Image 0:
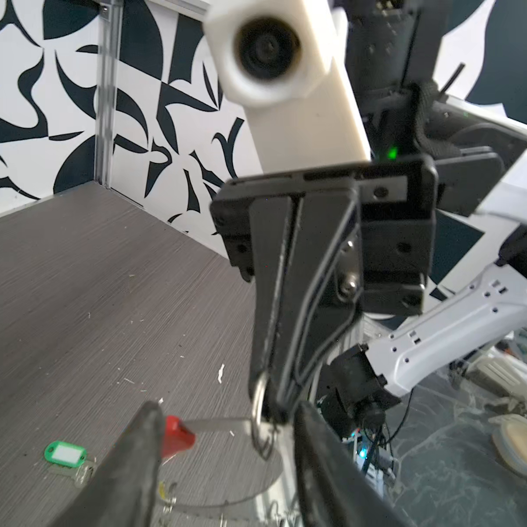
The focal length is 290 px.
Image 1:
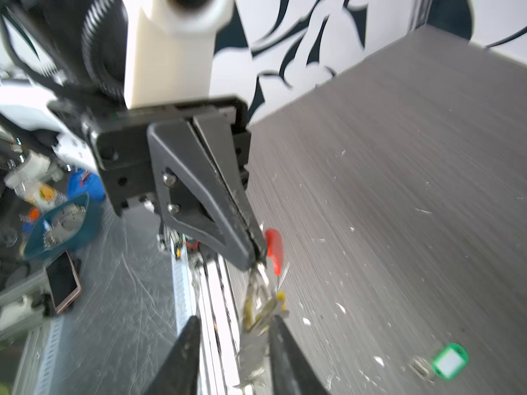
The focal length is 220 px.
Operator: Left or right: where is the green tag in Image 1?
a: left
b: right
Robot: b
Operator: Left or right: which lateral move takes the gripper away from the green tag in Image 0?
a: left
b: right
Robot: b
